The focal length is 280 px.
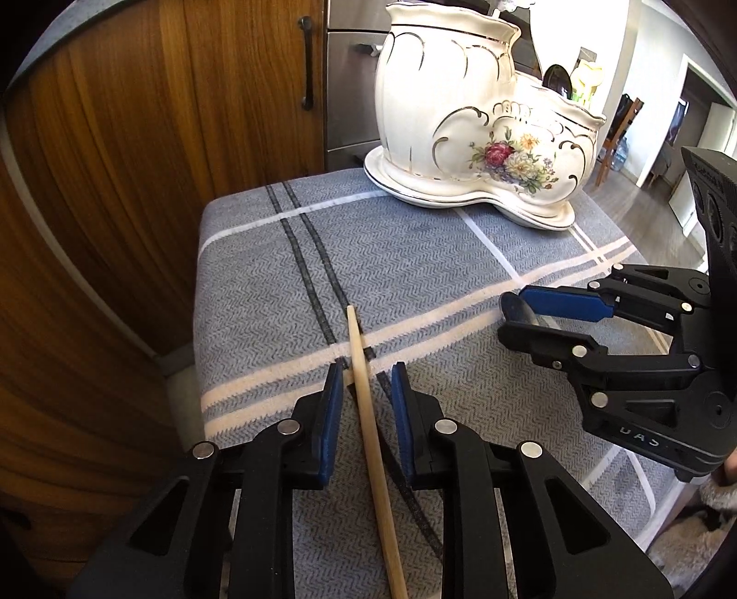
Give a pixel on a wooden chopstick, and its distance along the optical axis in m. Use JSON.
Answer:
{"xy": [363, 392], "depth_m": 0.123}

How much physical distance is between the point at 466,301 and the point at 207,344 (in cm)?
14.9

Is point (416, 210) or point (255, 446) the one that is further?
point (416, 210)

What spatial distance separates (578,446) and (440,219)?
17.8cm

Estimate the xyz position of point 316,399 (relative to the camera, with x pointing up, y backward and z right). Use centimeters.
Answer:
(-3.5, -10.0, -1.9)

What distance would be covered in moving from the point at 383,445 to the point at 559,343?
0.308ft

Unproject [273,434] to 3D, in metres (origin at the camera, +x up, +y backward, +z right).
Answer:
(-0.039, -0.076, -0.028)

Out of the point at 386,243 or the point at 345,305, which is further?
the point at 386,243

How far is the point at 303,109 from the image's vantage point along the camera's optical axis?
0.337 metres

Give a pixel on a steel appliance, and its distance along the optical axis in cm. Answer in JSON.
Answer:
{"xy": [349, 92], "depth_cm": 35.2}

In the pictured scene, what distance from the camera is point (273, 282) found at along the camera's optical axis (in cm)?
15.8

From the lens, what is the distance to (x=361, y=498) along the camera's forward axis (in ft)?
0.319

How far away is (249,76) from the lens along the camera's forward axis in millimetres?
255

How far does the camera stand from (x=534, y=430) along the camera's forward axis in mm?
116

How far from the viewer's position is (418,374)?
133 mm

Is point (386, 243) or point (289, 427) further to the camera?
point (386, 243)

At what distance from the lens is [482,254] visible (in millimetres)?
183

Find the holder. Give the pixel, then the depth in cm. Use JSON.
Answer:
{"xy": [460, 115], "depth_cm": 12.7}

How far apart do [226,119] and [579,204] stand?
1.499 feet

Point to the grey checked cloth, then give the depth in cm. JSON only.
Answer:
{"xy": [276, 276], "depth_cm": 16.1}

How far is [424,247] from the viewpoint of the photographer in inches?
7.13

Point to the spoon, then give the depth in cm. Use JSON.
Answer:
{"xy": [517, 311], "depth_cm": 14.4}
